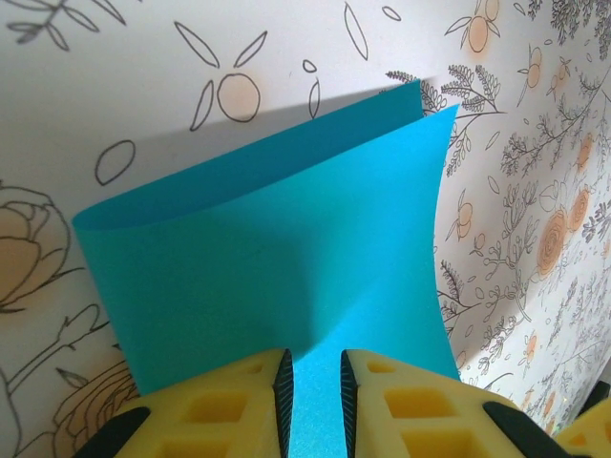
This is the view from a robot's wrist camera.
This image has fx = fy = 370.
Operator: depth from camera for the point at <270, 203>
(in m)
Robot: Approximately 0.078 m.
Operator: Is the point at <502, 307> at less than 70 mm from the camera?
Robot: No.
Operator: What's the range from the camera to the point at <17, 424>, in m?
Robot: Approximately 0.060 m.
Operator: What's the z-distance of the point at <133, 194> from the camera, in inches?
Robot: Approximately 2.5 in.
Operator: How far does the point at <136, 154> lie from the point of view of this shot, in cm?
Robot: Approximately 6.2 cm.
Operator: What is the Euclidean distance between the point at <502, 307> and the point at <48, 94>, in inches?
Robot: Approximately 7.7 in.
